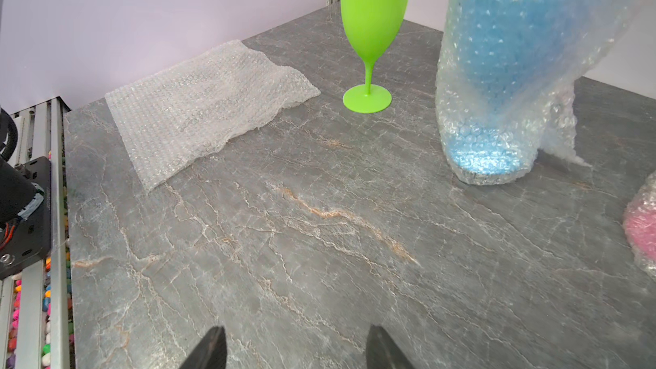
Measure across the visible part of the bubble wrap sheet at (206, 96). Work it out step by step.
True size ≈ 30.6 cm
Opposite edges: (124, 144), (270, 61)
Apparent size = √((270 − 124)² + (144 − 61)²) = 168 px
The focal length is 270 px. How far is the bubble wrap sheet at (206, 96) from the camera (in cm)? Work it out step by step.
Depth = focal length × true size ÷ apparent size = 270 × 30.6 ÷ 168 = 49.2 cm
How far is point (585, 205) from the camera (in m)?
0.272
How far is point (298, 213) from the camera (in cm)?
31.0
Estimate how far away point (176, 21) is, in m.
0.577
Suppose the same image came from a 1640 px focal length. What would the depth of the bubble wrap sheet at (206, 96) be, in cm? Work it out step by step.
Depth = focal length × true size ÷ apparent size = 1640 × 30.6 ÷ 168 = 298.7 cm
